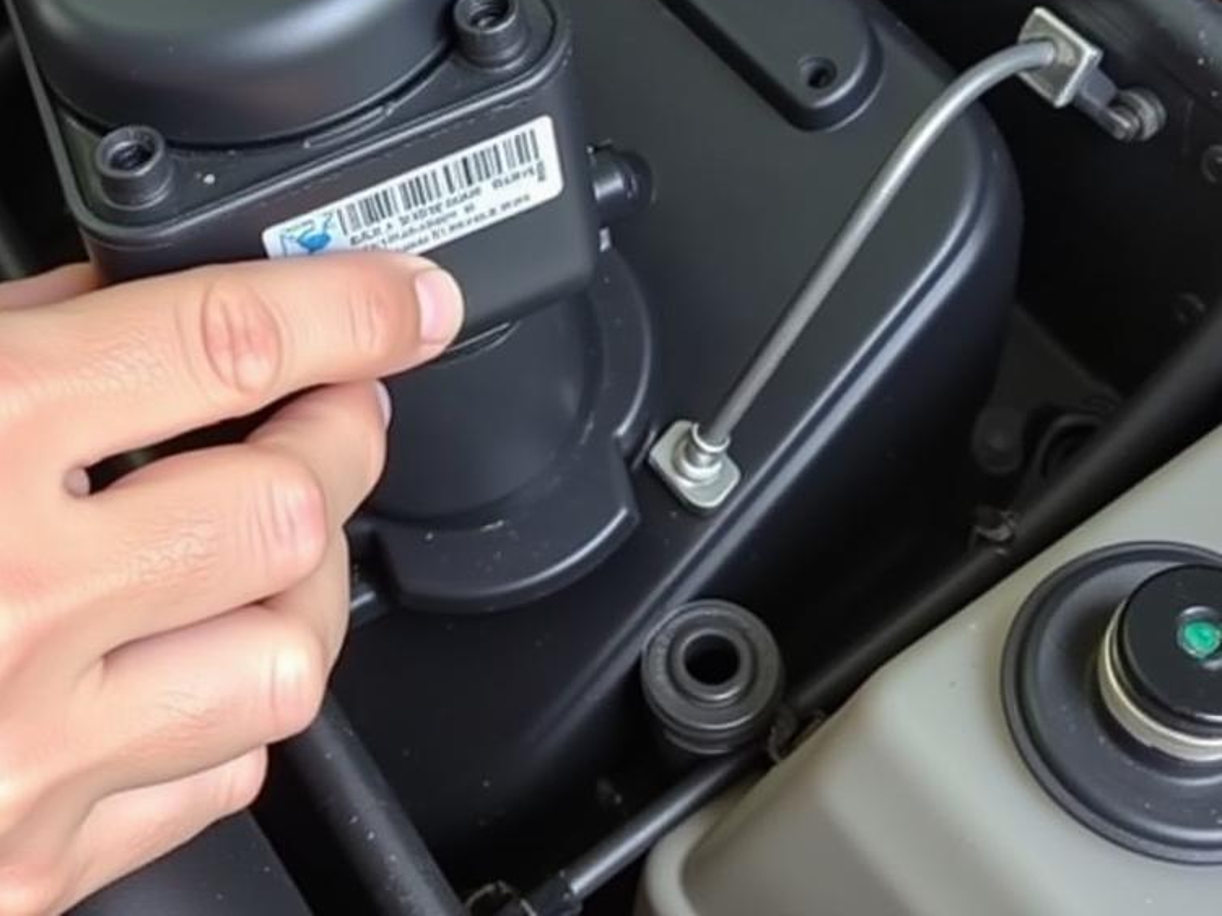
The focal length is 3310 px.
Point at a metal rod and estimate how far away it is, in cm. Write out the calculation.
Pixel: (868, 225)
Edge pixels: (702, 441), (1034, 41)
Span in the image = sqrt((1034 - 702)^2 + (441 - 41)^2) = 520 px
True span: about 11.4 cm
Depth = focal length * true span / span in the image = 3310 * 11.4 / 520 = 72.6 cm
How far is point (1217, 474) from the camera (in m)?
0.686
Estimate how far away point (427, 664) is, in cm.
76.6
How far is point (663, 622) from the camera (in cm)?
75.4
